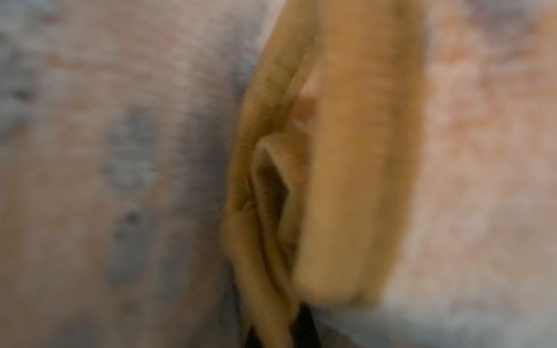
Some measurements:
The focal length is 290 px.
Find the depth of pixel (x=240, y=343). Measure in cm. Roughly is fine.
About 12 cm
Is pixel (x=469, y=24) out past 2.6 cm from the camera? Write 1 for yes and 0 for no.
1
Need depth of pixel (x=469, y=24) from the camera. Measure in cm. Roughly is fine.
About 5 cm
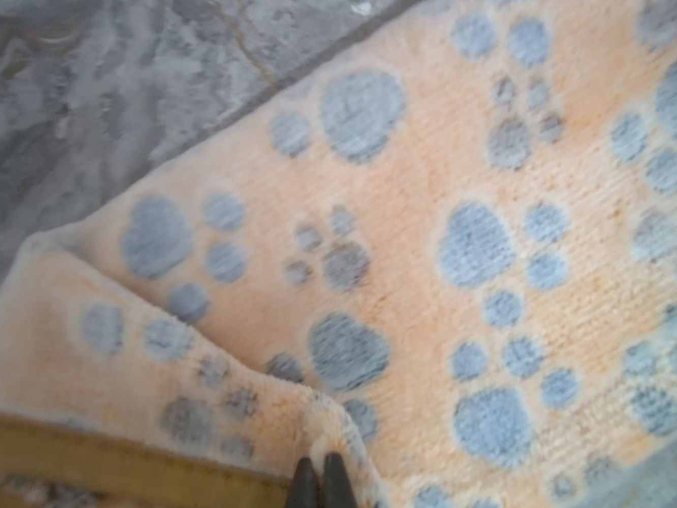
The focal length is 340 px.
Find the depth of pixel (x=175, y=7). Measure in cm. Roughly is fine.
About 13 cm
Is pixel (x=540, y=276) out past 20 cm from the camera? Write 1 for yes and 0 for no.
0
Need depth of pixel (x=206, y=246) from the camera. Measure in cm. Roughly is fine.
About 11 cm
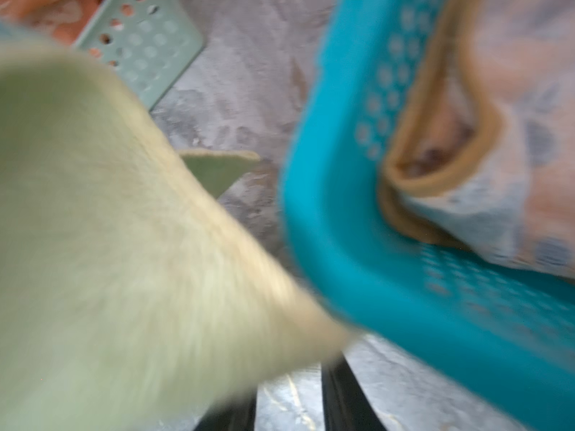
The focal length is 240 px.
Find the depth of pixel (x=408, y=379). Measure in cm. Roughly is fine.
About 15 cm
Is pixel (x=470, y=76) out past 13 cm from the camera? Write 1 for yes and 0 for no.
0
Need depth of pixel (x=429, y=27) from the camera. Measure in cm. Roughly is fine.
About 10 cm
